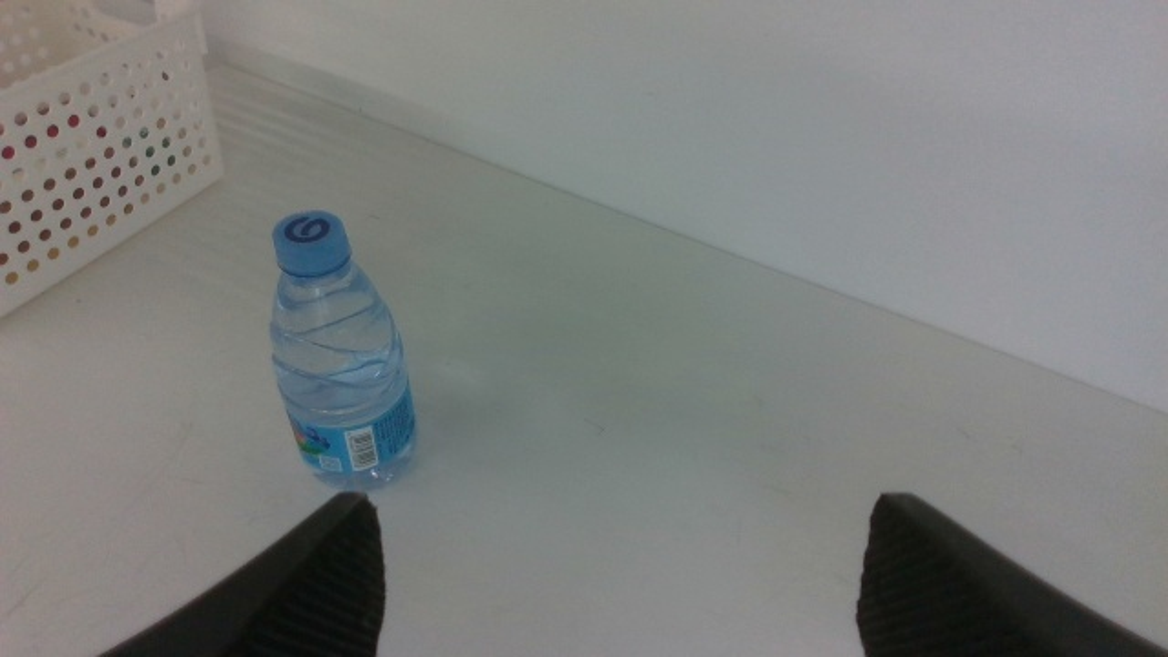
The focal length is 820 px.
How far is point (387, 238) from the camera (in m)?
0.65
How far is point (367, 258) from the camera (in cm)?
63.3
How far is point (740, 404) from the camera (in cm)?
53.9
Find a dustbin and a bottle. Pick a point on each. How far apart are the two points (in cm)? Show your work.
Dustbin: at (101, 126), depth ≈ 55.1 cm
Bottle: at (342, 365), depth ≈ 39.7 cm
Difference in the image plane ≈ 25.5 cm
Depth difference = 55.1 - 39.7 = 15.4 cm
Total distance = √(difference in the image plane² + depth difference²) = √(25.5² + 15.4²) = 29.8 cm
